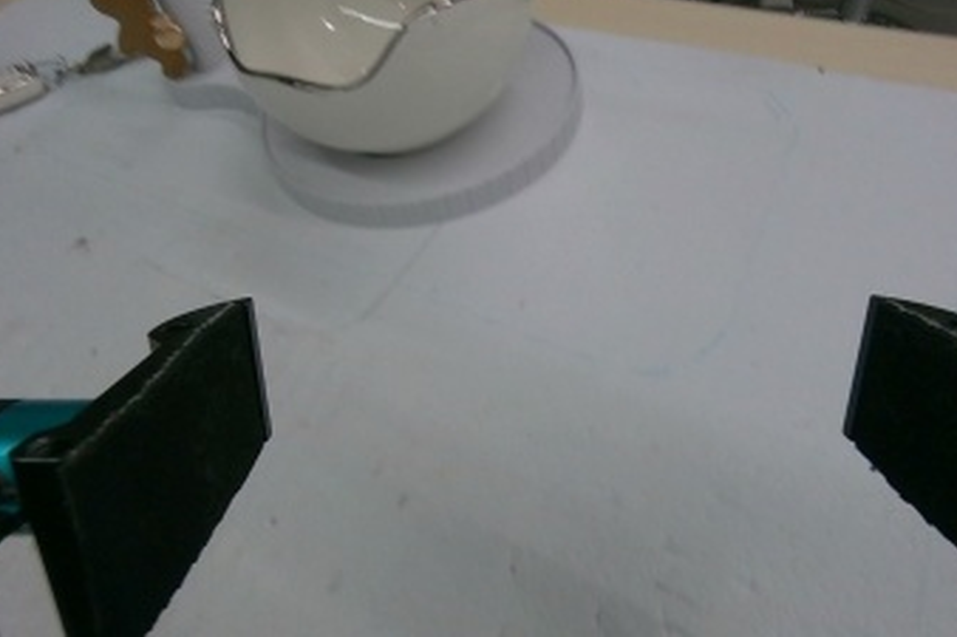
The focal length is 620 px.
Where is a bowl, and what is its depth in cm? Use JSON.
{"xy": [428, 9], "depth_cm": 21.8}
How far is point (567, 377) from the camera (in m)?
0.22
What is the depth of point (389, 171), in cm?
28.5
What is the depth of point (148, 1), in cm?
32.5
